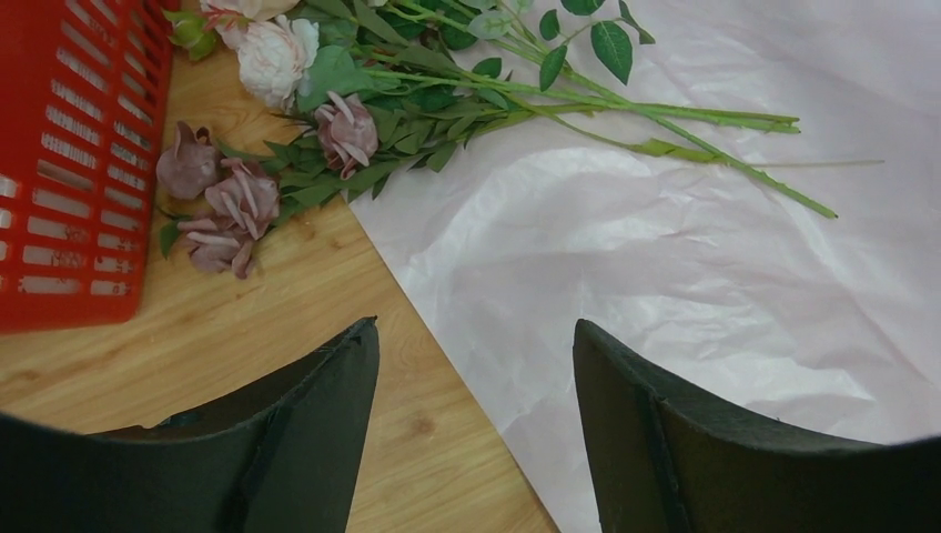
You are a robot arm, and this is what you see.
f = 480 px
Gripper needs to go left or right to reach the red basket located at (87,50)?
Left.
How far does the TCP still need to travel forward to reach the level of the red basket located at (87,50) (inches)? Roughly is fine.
7 inches.
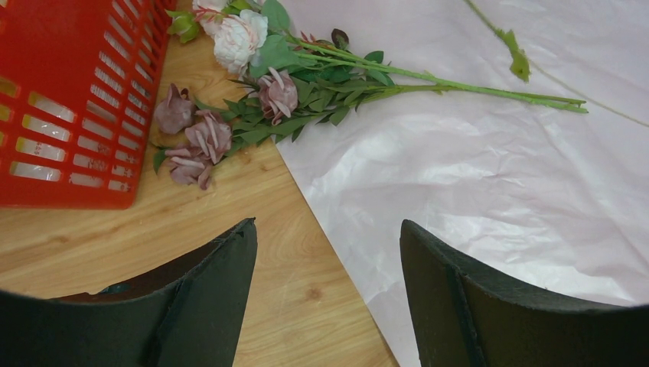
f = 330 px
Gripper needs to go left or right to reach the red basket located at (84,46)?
Left.
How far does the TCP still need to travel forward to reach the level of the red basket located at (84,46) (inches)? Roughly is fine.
6 inches.
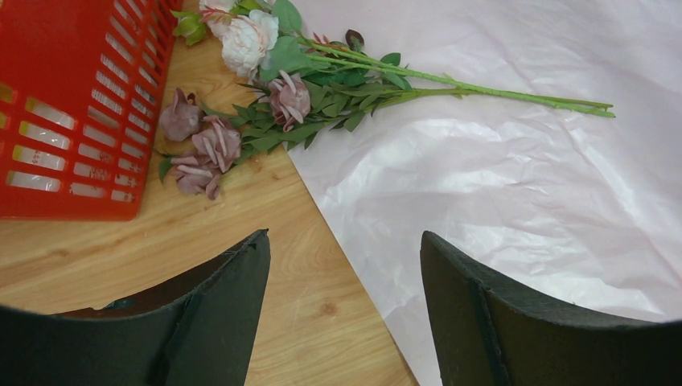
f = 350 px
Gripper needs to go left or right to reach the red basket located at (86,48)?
Left.
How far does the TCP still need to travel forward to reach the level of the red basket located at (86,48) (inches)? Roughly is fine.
6 inches.
